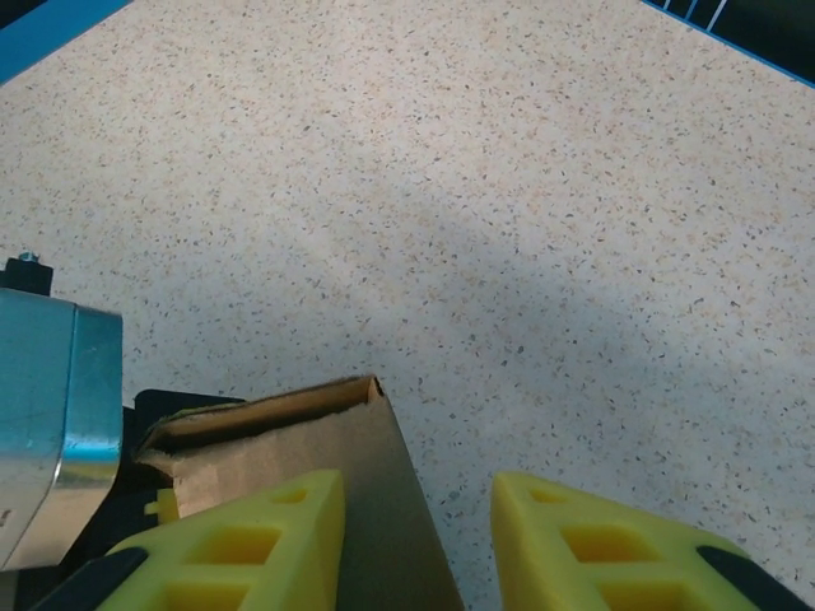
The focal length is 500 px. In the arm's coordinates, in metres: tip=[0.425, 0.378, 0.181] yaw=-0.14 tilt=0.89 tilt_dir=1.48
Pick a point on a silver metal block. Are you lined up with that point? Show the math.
Silver metal block: pixel (51, 407)
Where the gripper would land if lowered vertically: (418, 497)
Gap right in the picture ≈ -0.066 m
Gap up in the picture ≈ 0.014 m
Picture right, in the arm's axes = (cos(yaw), sin(yaw)) = (cos(-0.14), sin(-0.14)) = (0.990, -0.140)
Picture up, in the arm's axes = (-sin(yaw), cos(yaw)) = (0.140, 0.990)
Move = gap right * picture right + gap up * picture up = -0.066 * (0.990, -0.140) + 0.014 * (0.140, 0.990) = (-0.063, 0.023) m
Target = tip + move = (0.425, 0.378) + (-0.063, 0.023) = (0.362, 0.401) m
Distance to move = sqrt((-0.063)^2 + 0.023^2) = 0.067 m
Lined up (within 0.02 m)? 0.067 >= 0.02, so no
